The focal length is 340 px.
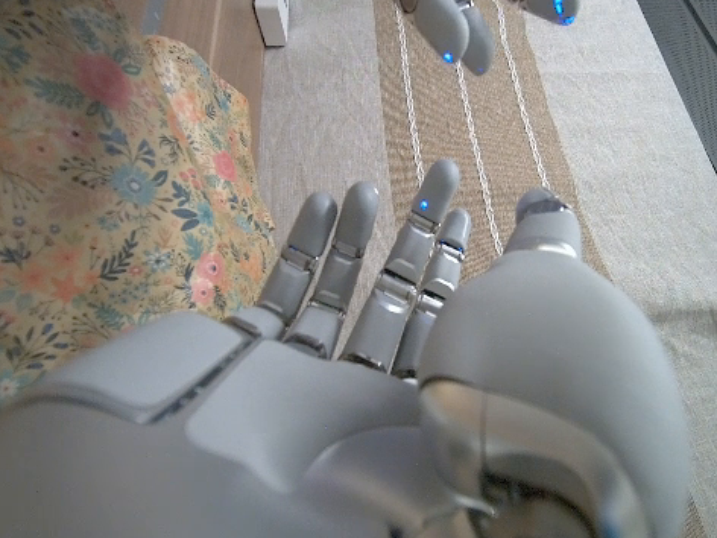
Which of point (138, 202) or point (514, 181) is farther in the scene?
point (514, 181)

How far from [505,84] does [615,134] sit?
229 mm

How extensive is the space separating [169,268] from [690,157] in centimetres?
82.6

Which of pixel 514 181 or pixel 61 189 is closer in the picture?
pixel 61 189

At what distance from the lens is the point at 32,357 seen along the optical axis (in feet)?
0.52

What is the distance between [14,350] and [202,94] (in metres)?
0.21

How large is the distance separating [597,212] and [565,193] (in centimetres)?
6.0

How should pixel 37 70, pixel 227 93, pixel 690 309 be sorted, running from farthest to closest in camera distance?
pixel 690 309, pixel 227 93, pixel 37 70

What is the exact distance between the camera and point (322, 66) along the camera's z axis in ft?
2.29

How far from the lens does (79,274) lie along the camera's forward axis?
173 millimetres

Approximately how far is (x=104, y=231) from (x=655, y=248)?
0.69m

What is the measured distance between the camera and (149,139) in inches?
7.86

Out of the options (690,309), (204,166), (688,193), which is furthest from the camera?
(688,193)

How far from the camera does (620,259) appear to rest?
0.49 meters

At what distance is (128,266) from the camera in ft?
0.61

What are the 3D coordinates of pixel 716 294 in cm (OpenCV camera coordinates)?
(56.3, 3.6, 45.2)

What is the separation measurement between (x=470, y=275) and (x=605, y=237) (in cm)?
24.2

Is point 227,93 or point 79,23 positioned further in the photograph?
point 227,93

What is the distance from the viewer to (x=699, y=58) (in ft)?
3.79

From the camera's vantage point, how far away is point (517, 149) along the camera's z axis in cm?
58.7

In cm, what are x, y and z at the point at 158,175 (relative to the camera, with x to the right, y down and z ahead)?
(-10.5, -4.6, 20.2)

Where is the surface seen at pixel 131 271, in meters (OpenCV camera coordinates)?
(-0.111, 0.002, 0.189)

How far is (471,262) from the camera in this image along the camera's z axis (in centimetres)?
51.8
